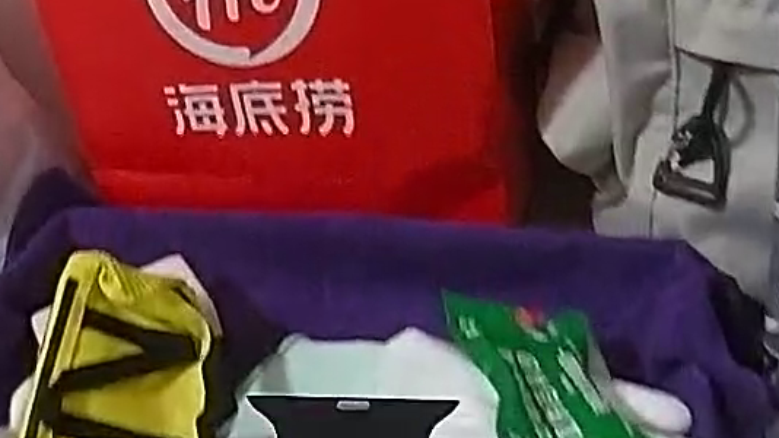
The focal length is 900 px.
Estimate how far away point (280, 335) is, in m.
0.420
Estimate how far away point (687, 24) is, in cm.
34.5
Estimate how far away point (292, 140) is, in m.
0.421
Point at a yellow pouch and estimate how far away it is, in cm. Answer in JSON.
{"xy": [117, 416], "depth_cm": 34.5}
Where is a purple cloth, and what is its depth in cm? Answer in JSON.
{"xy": [336, 278], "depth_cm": 43.0}
